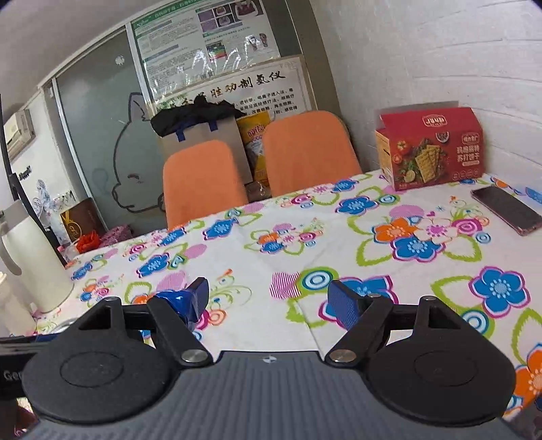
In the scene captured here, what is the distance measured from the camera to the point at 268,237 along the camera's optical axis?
461 millimetres

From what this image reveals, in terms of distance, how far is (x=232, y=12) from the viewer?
109.2cm

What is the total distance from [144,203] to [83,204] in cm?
48.0

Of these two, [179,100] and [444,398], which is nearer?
[444,398]

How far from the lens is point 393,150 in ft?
1.433

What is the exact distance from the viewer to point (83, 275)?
51.8 centimetres

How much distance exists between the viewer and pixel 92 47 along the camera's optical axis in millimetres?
1110

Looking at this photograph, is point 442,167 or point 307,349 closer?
point 307,349

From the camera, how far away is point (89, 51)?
111.9 cm

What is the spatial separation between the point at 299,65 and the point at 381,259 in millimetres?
1325

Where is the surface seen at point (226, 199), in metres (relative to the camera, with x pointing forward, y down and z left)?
(1.006, -0.087, 0.177)

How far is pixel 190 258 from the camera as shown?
0.463 meters

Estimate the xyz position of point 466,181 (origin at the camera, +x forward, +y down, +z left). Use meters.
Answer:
(0.422, -0.085, -0.421)

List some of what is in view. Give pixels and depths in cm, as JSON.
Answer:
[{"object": "flowered tablecloth", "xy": [305, 237], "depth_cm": 42.3}]

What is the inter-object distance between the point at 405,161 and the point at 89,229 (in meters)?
1.889

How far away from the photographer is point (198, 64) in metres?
1.231

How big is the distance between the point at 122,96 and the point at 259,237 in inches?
59.39

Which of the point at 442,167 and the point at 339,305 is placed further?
the point at 442,167
